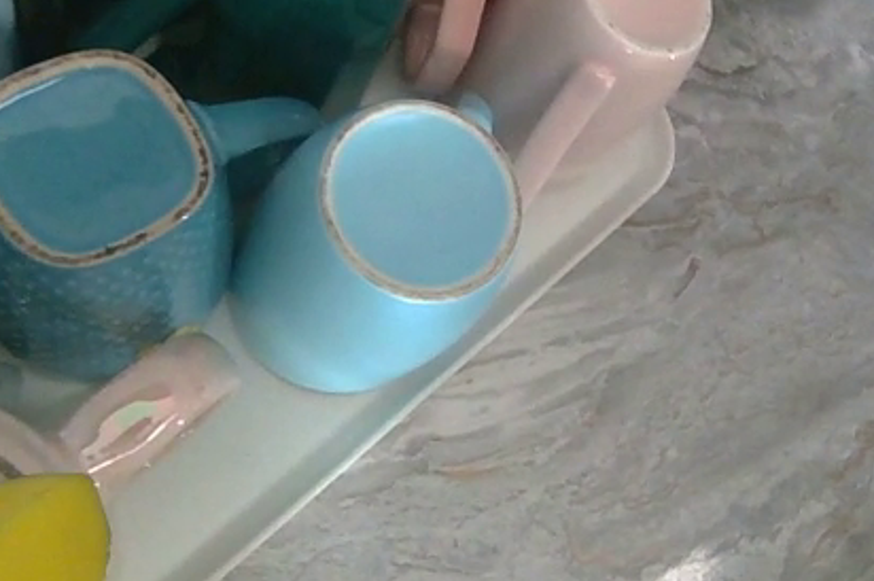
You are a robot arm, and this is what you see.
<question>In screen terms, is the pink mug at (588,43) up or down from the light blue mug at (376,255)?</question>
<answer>Up.</answer>
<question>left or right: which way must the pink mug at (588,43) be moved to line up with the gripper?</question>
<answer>Left.</answer>
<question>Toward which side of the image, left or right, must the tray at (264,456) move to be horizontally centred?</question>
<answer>Right.</answer>
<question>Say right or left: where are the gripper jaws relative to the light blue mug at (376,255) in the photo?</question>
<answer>Right.</answer>
